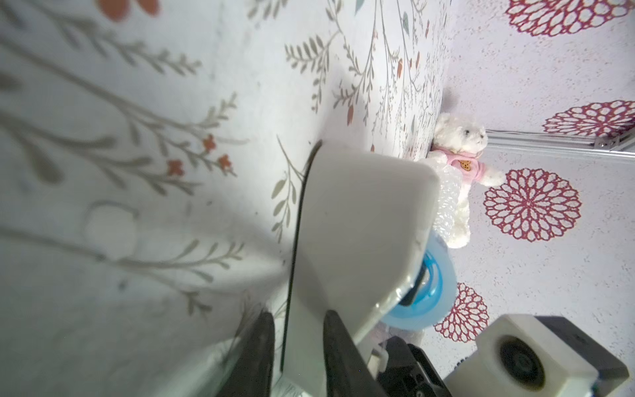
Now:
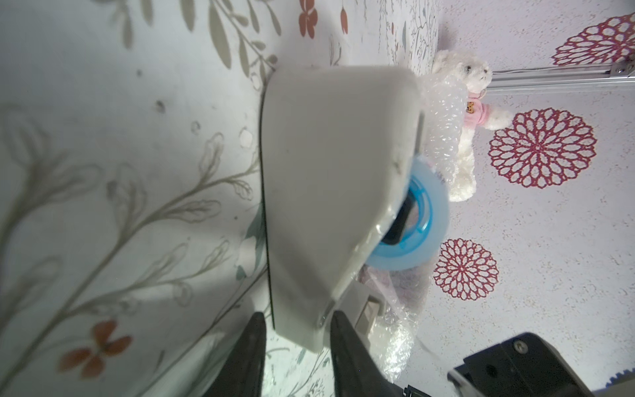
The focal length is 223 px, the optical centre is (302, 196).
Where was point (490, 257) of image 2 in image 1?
[481, 302]
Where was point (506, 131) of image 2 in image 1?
[500, 185]
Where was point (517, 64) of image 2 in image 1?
[511, 126]
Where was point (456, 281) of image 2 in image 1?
[449, 322]
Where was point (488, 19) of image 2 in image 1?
[486, 91]
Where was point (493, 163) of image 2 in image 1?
[487, 212]
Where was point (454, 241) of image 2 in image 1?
hidden
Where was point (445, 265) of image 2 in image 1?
hidden
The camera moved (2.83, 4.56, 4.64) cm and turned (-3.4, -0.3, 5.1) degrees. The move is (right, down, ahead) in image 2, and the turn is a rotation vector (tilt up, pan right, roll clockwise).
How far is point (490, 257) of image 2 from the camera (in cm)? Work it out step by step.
Match in image 1: (481, 302)
Lens distortion: small, but non-square pixels can throw off triangulation
Depth by eye ≈ 64.9 cm
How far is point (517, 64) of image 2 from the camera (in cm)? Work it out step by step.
Match in image 1: (511, 126)
Lens distortion: small, but non-square pixels can throw off triangulation
Depth by eye ≈ 60.5 cm
